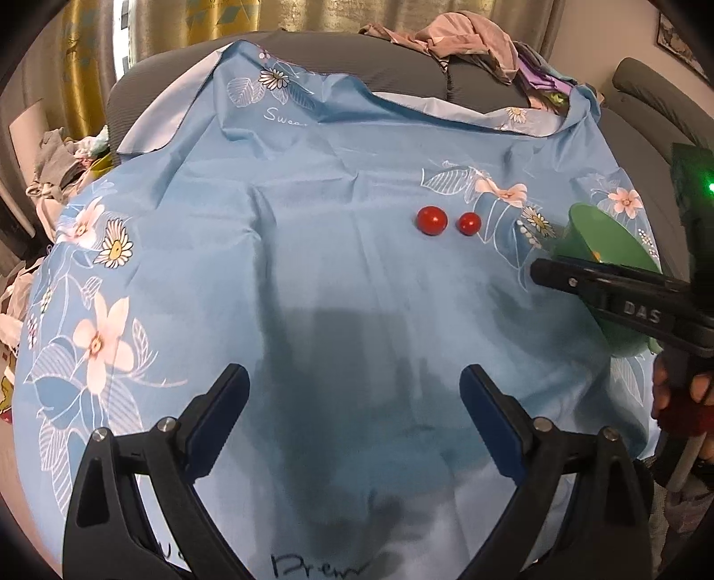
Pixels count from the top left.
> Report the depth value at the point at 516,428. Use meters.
0.066
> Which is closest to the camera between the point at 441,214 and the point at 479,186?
point at 441,214
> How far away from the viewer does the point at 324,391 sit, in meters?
0.166
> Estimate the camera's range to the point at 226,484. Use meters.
0.115
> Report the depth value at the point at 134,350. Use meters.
0.153
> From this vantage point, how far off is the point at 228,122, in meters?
0.346
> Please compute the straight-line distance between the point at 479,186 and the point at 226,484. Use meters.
0.386
